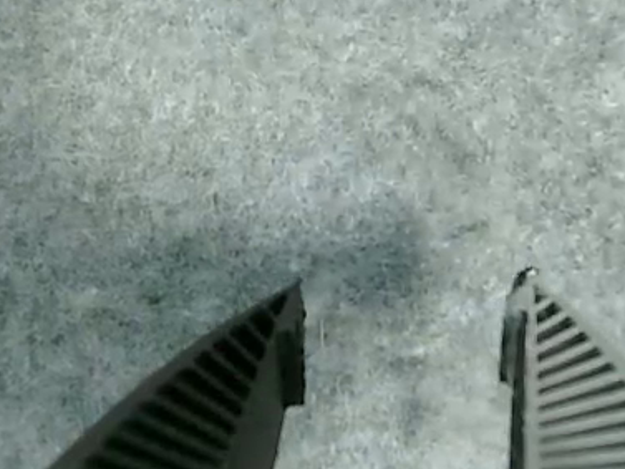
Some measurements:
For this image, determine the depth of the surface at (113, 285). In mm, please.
about 165 mm

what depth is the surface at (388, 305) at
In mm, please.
about 151 mm

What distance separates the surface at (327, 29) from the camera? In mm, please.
about 154 mm

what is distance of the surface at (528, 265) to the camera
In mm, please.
about 145 mm

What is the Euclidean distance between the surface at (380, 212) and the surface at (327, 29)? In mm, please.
about 40 mm

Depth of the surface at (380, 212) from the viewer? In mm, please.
about 152 mm

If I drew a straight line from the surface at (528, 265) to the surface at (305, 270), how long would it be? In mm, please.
about 45 mm

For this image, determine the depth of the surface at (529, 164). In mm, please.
about 145 mm

